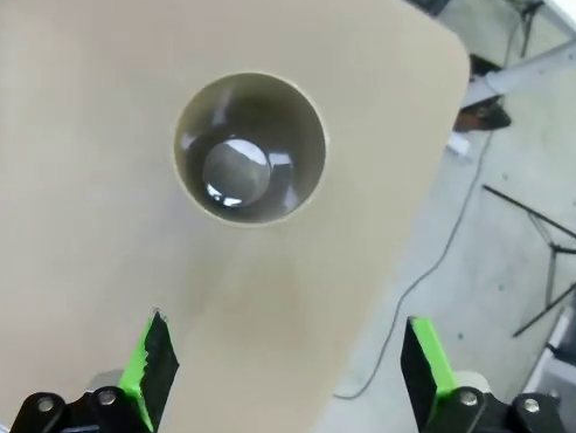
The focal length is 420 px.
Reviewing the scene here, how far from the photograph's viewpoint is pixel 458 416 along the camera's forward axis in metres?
0.088

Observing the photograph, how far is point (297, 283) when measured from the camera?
388 mm

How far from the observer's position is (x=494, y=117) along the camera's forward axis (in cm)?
131.3

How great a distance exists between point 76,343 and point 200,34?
1.029ft

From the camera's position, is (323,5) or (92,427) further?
(323,5)

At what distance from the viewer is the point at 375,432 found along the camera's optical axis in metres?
1.402

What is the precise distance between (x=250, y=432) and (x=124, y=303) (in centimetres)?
17.6

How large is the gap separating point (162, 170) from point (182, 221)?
0.162ft

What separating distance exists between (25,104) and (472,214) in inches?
56.50

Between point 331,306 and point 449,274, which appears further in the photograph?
point 449,274

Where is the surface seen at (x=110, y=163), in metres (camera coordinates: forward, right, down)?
(0.357, -0.160, -0.048)

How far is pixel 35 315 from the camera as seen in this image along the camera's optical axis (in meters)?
0.346

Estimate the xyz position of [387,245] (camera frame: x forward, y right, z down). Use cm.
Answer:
(40.3, 9.6, 2.8)

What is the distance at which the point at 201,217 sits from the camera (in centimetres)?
37.2

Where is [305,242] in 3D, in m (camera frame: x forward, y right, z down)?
(0.389, 0.016, 0.024)

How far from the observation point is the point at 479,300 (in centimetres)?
145.7

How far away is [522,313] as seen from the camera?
59.11 inches

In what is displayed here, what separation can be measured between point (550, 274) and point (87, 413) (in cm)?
183.3

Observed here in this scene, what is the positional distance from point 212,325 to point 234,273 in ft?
0.175

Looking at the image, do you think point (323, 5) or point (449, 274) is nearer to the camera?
point (323, 5)

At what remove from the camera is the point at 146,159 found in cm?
36.3

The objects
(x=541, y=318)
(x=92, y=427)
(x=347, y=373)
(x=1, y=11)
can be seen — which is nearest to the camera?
(x=92, y=427)

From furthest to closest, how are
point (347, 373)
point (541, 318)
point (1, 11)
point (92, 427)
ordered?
point (541, 318) > point (347, 373) > point (1, 11) > point (92, 427)
